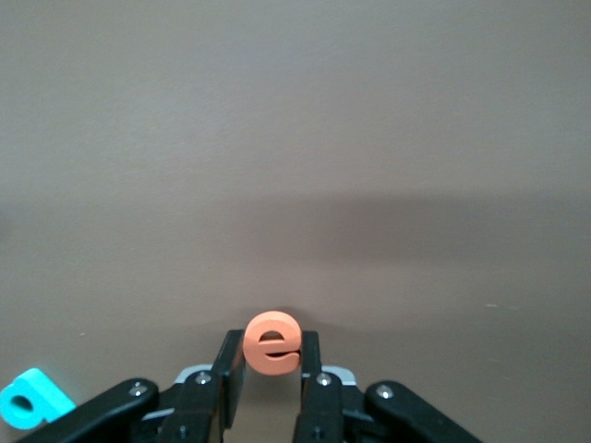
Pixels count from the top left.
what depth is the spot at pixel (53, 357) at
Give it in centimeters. 18.0
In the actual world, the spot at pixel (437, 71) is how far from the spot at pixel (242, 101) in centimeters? 8.6
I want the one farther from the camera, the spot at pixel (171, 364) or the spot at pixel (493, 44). spot at pixel (171, 364)
